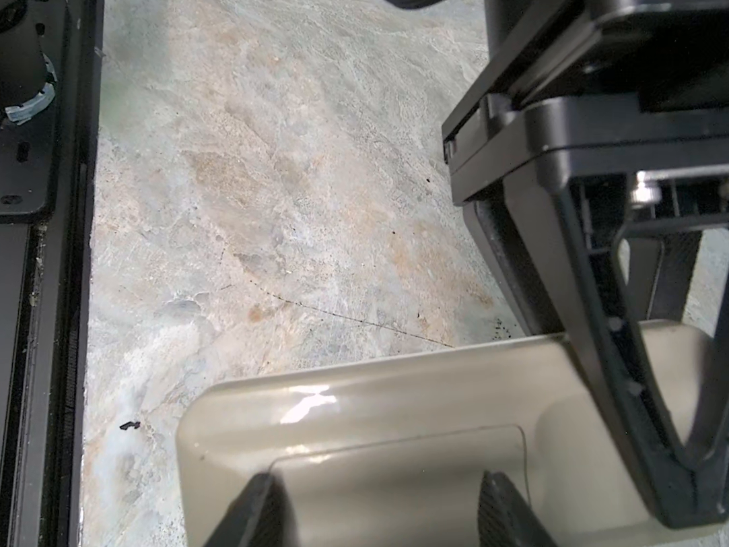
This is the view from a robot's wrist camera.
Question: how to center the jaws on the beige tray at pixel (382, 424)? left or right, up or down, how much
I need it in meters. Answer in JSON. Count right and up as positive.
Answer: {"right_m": 0.003, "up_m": 0.010}

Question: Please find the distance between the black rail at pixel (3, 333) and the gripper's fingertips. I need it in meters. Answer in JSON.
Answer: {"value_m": 0.255}

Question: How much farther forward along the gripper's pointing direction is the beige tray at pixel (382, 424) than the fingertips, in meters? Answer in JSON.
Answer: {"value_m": 0.009}

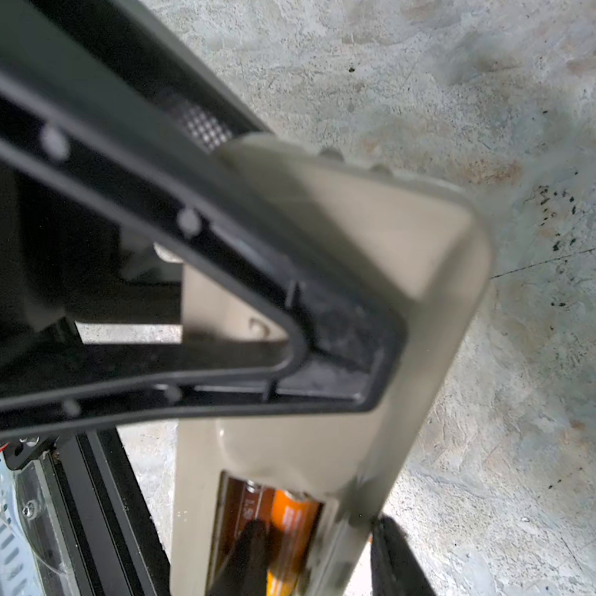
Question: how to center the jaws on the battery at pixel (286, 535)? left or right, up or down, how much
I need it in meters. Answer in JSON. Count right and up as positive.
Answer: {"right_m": -0.006, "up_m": 0.007}

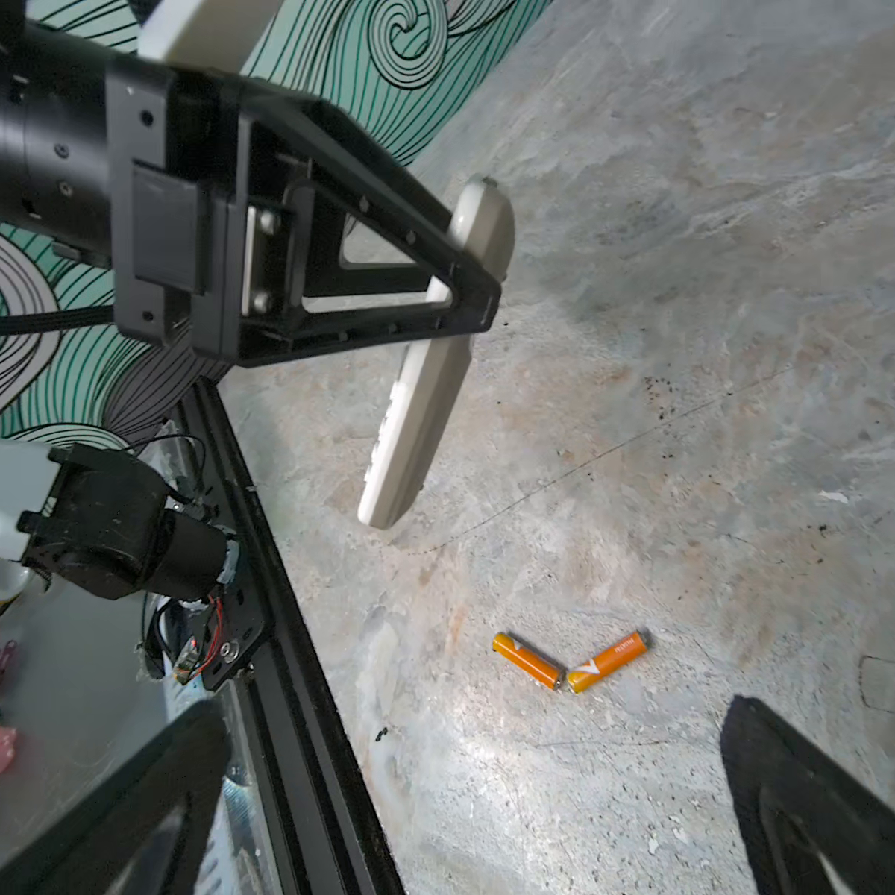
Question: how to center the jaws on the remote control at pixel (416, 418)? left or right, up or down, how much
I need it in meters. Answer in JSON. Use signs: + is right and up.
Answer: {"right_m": -0.017, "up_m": 0.013}

